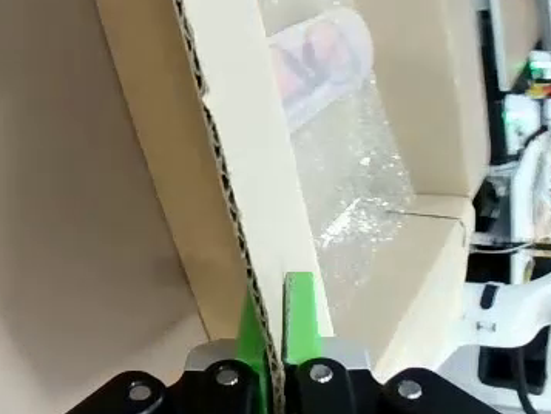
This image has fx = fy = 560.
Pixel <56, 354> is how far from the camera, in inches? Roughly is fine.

10 in.

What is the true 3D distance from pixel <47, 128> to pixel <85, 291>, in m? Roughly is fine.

0.08 m.

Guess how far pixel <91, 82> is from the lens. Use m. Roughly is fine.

0.26 m.

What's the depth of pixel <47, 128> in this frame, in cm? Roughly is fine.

24 cm.

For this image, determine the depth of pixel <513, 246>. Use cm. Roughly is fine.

235 cm.

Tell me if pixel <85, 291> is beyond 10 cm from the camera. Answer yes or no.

Yes.

